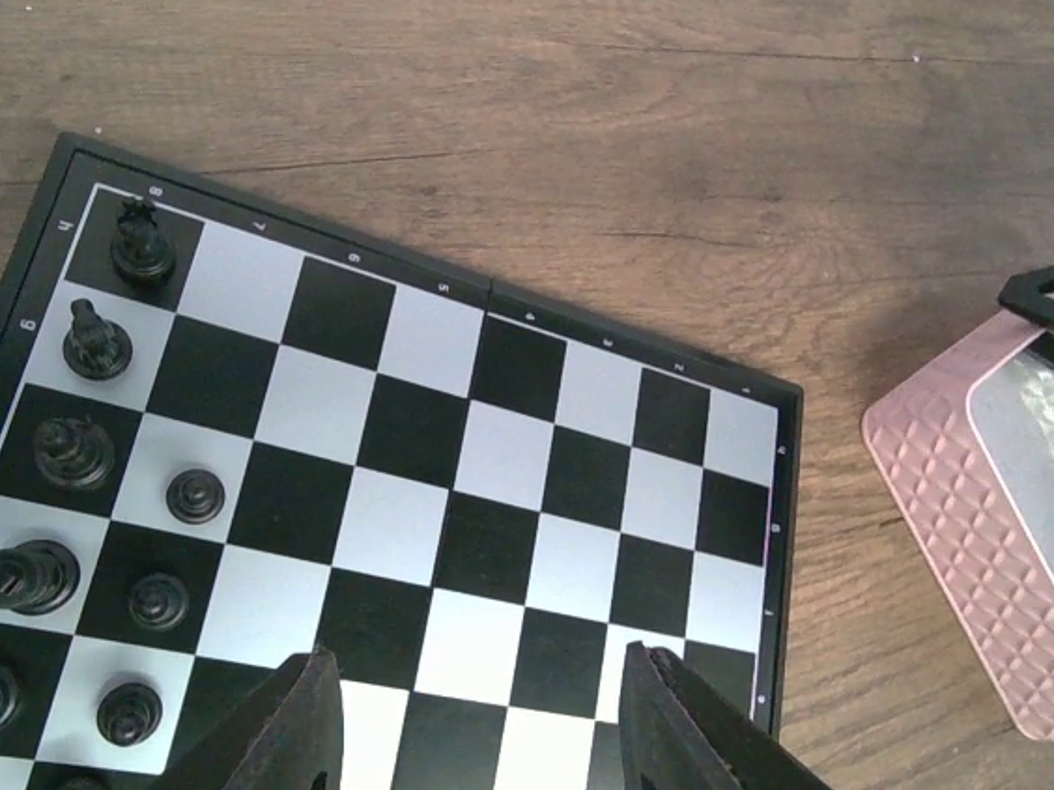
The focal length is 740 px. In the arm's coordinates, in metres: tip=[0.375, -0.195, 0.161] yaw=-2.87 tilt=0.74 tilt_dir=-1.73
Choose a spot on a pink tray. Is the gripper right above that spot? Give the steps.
Pink tray: at (933, 458)
Spot straight below the gripper: (323, 639)
Gap right in the image ≈ 0.247 m
Gap up in the image ≈ 0.065 m
Image right, in the arm's axes = (cos(yaw), sin(yaw)) = (cos(-2.87), sin(-2.87)) = (-0.963, -0.268)
Image up, in the arm's axes = (-sin(yaw), cos(yaw)) = (0.268, -0.963)
Move = gap right * image right + gap up * image up = 0.247 * (-0.963, -0.268) + 0.065 * (0.268, -0.963) = (-0.220, -0.129) m
New position = tip + move = (0.375, -0.195) + (-0.220, -0.129) = (0.155, -0.324) m
Length of the move = sqrt((-0.220)^2 + (-0.129)^2) = 0.255 m
Lined up (within 0.02 m)? 0.255 >= 0.02, so no
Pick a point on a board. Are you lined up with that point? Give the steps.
Board: at (494, 484)
Spot straight below the gripper: (323, 639)
Gap right in the image ≈ 0.055 m
Gap up in the image ≈ 0.048 m
Image right, in the arm's axes = (cos(yaw), sin(yaw)) = (cos(-2.87), sin(-2.87)) = (-0.963, -0.268)
Image up, in the arm's axes = (-sin(yaw), cos(yaw)) = (0.268, -0.963)
Move = gap right * image right + gap up * image up = 0.055 * (-0.963, -0.268) + 0.048 * (0.268, -0.963) = (-0.040, -0.061) m
New position = tip + move = (0.375, -0.195) + (-0.040, -0.061) = (0.335, -0.256) m
Length of the move = sqrt((-0.040)^2 + (-0.061)^2) = 0.073 m
Lined up (within 0.02 m)? 0.073 >= 0.02, so no
